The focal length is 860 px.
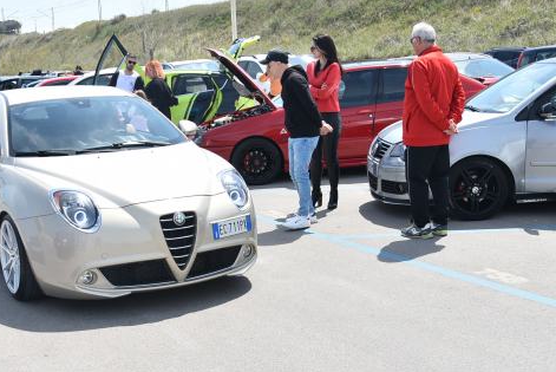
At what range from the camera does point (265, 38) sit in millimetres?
60329

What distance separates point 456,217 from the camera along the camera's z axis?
29.5 ft

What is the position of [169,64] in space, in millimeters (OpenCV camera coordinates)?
(-2577, -2880, 20323)

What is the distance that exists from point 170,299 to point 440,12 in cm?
4453

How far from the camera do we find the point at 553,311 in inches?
230

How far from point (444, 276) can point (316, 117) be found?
2.48m

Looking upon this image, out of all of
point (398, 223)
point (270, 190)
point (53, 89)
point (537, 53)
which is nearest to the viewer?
point (53, 89)

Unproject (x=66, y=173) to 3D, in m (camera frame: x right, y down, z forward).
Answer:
(-1.56, -0.10, 6.24)

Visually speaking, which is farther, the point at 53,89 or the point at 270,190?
the point at 270,190

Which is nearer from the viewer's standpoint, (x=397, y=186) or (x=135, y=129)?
(x=135, y=129)

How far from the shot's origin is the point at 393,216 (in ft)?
31.0

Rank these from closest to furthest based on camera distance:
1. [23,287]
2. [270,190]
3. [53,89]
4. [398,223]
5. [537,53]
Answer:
[23,287] < [53,89] < [398,223] < [270,190] < [537,53]

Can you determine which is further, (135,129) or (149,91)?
(149,91)

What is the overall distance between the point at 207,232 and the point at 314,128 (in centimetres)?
287

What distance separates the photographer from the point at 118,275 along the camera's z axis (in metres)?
5.85

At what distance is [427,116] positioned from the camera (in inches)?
309

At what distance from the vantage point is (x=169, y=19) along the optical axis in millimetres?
78533

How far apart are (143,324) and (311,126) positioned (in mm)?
3535

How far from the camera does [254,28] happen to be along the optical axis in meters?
64.6

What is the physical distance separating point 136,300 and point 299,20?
5522cm

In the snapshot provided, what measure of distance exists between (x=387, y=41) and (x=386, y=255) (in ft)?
132

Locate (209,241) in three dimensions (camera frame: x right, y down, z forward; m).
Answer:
(-0.49, 0.40, 6.10)

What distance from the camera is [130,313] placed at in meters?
5.95
